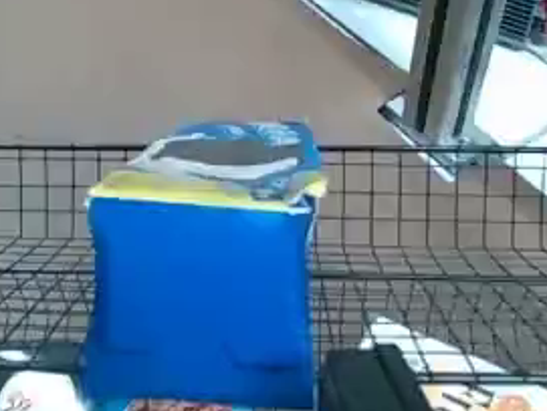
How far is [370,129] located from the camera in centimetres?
60.5

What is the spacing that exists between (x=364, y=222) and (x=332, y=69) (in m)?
0.16

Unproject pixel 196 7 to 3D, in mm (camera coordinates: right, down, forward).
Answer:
(-71, -183, 704)

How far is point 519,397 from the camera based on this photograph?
418 mm

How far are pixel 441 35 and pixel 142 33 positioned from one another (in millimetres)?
280

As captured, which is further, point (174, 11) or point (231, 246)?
point (174, 11)

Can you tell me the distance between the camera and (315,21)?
2.266 feet

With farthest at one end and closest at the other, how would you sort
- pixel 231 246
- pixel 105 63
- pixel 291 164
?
pixel 105 63 → pixel 291 164 → pixel 231 246

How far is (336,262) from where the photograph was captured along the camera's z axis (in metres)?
0.53

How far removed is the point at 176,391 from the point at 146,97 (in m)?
0.46

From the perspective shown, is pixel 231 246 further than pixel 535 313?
No

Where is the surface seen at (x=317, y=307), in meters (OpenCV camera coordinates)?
(0.027, 0.063, 0.501)

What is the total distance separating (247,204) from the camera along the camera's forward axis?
190mm

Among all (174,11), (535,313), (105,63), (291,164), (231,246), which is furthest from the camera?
(174,11)

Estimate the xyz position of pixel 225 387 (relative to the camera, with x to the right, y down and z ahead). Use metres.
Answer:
(-0.012, 0.044, 0.196)

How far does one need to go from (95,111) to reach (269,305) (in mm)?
460

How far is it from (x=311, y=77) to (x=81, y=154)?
198 mm

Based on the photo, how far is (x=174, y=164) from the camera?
0.799ft

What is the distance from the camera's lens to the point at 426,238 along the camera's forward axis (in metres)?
0.54

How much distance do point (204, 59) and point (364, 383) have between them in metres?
0.55

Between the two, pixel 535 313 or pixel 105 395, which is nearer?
pixel 105 395

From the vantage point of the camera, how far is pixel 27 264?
522 millimetres

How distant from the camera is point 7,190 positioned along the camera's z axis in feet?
1.85
